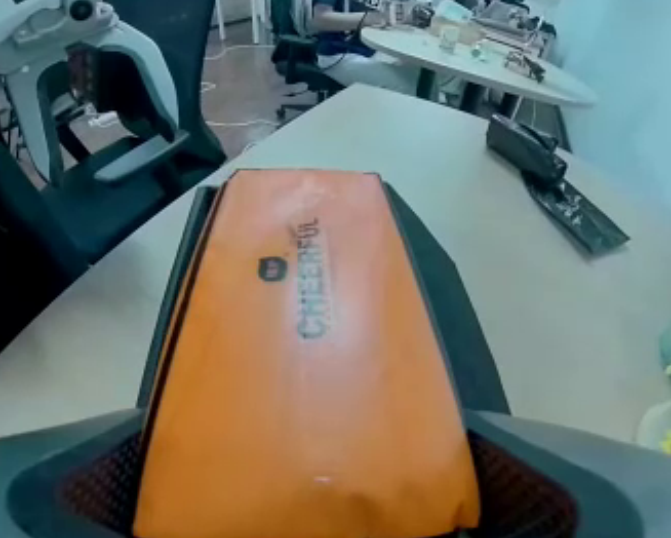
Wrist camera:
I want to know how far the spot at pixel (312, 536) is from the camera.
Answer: 2.3 inches
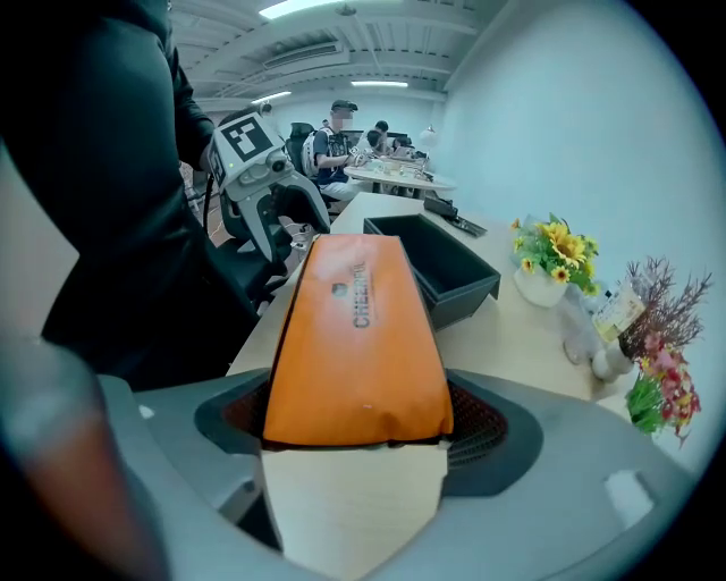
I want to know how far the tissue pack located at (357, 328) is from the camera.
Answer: 3.7 inches
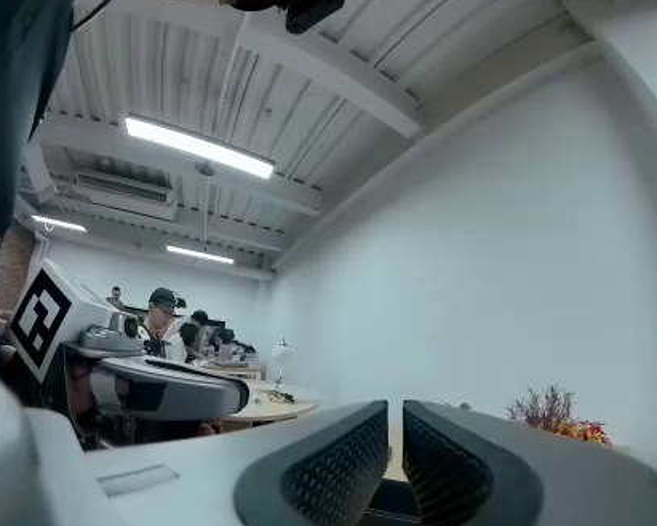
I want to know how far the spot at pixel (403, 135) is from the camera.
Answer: 70.8 inches
